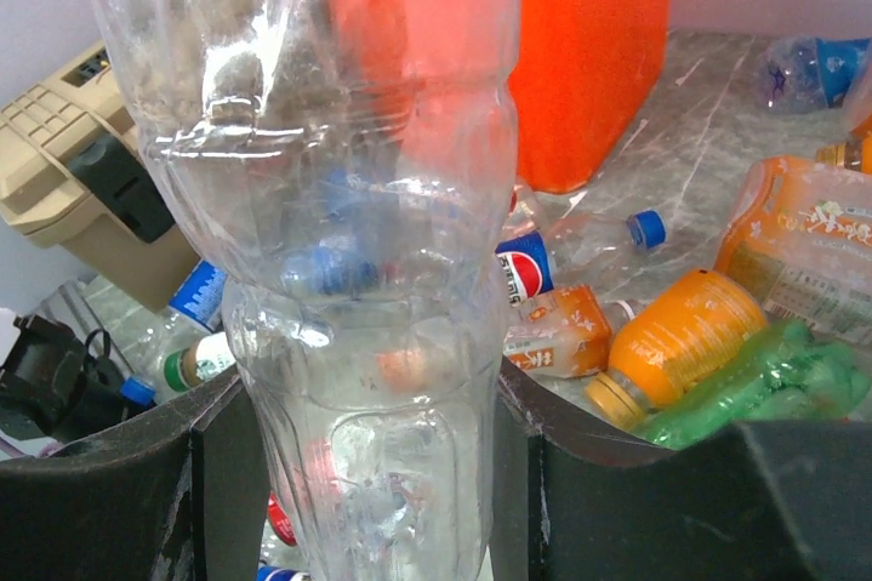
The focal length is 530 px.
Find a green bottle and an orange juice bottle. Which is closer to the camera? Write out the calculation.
Green bottle: pixel (791, 376), depth ~ 29.4 cm
Orange juice bottle: pixel (680, 340), depth ~ 33.0 cm
Depths: 29.4 < 33.0
Closer to the camera: green bottle
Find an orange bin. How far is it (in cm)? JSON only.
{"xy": [591, 51], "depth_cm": 42.1}
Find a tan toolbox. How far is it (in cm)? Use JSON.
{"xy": [58, 169], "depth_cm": 47.0}
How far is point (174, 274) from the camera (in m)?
0.576
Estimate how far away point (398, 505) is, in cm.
11.4
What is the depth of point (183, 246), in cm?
56.5
